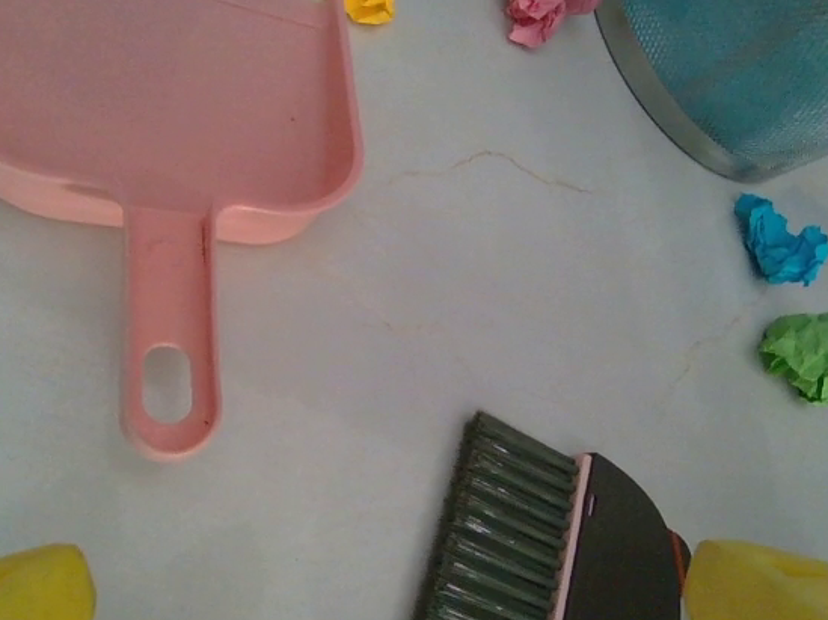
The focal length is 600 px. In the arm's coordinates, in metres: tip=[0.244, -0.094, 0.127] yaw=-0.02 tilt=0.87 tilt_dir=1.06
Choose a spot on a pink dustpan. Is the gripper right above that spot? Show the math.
Pink dustpan: pixel (151, 113)
Going straight down, the gripper lands at: (216, 554)
Offset right in the picture ≈ -0.035 m
Offset up in the picture ≈ 0.153 m
Picture right, in the arm's axes = (cos(yaw), sin(yaw)) = (cos(-0.02), sin(-0.02)) = (1.000, -0.020)
Picture up, in the arm's axes = (-sin(yaw), cos(yaw)) = (0.020, 1.000)
Move = offset right * picture right + offset up * picture up = -0.035 * (1.000, -0.020) + 0.153 * (0.020, 1.000) = (-0.032, 0.154) m
New position = tip + move = (0.244, -0.094) + (-0.032, 0.154) = (0.212, 0.060) m
Length of the move = sqrt((-0.032)^2 + 0.154^2) = 0.157 m
Lined up (within 0.02 m)? 0.157 >= 0.02, so no
